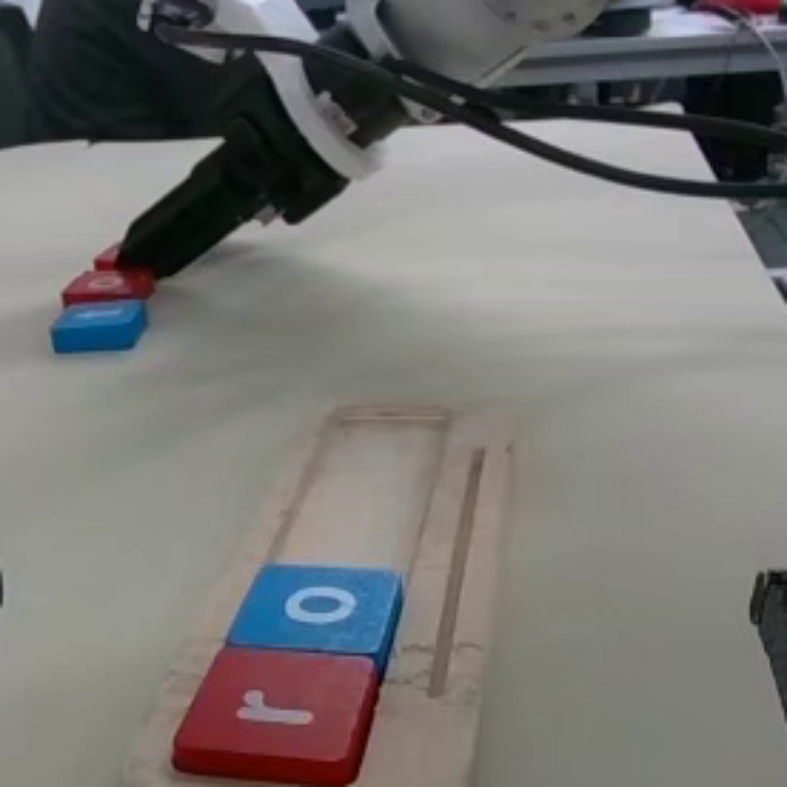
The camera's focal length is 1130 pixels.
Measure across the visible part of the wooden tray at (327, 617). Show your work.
Actual size ≈ 6.0 cm
Edge pixels: (210, 603), (488, 638)
Size in pixels = √((488 − 210)² + (638 − 603)²) = 280 px
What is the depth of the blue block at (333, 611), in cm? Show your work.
Actual size ≈ 3.1 cm
Edge pixels: (246, 598), (398, 622)
Size in pixels = √((398 − 246)² + (622 − 598)²) = 154 px
Depth = focal length × actual size ÷ size in pixels = 1130 × 3.1 ÷ 154 = 22.7 cm
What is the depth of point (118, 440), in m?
0.343
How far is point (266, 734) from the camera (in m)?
0.193
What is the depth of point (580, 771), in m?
0.204
